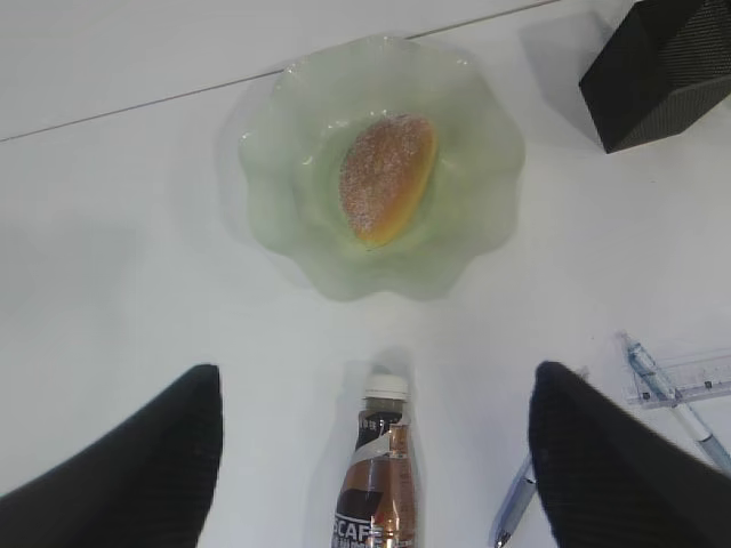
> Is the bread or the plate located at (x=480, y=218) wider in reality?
plate
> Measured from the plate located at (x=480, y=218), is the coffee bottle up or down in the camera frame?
down
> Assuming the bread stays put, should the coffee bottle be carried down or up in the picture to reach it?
up
